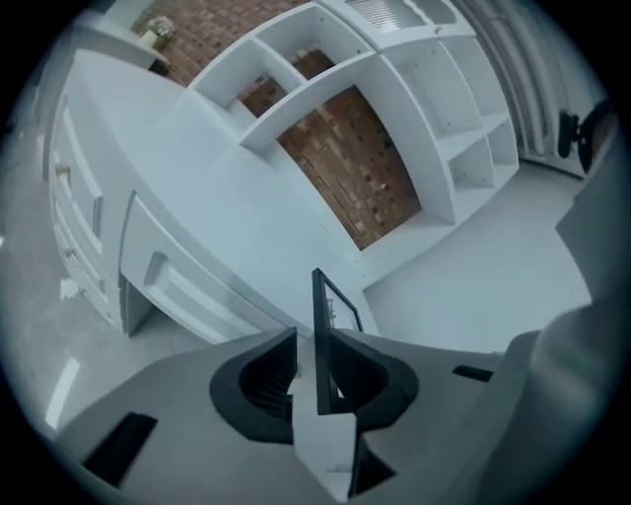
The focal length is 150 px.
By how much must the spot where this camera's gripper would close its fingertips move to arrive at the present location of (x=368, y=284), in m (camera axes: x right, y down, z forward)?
(0.230, 0.089, 0.530)

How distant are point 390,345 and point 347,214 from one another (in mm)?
790

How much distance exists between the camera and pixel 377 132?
58.1 cm

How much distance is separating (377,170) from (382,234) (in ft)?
1.242

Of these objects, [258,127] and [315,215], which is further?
[315,215]

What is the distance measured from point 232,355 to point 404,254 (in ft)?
2.322

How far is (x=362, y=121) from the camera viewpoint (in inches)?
21.84

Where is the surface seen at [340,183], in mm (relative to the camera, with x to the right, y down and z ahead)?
(129, -352, 713)

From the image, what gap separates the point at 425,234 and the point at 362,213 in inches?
13.61

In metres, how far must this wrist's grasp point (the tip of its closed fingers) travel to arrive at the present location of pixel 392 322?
0.840

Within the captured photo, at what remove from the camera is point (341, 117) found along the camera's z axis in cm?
54.6

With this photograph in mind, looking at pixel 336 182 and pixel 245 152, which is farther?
pixel 336 182

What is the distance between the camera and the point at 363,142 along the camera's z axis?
0.608m

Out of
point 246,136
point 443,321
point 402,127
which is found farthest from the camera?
point 443,321

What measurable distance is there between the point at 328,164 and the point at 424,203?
534 millimetres

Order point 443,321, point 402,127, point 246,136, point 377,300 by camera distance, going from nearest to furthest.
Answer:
point 246,136
point 402,127
point 443,321
point 377,300

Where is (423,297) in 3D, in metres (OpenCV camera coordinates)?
(0.613, 0.252, 0.719)

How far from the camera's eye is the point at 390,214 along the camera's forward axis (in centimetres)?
80.8

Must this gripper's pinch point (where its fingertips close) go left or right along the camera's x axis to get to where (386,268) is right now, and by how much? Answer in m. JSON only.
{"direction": "right", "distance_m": 0.314}

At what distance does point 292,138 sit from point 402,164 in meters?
0.581

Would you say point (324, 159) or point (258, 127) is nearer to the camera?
point (258, 127)

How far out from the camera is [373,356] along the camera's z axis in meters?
0.059

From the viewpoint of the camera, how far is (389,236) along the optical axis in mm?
754

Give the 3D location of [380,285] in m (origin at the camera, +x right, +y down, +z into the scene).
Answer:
(0.448, 0.226, 0.970)

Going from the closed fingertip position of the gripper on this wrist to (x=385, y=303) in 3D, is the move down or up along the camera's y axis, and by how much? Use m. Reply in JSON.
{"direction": "down", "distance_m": 0.261}

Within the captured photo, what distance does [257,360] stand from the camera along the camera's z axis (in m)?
0.064

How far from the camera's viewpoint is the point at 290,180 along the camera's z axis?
60.8 cm
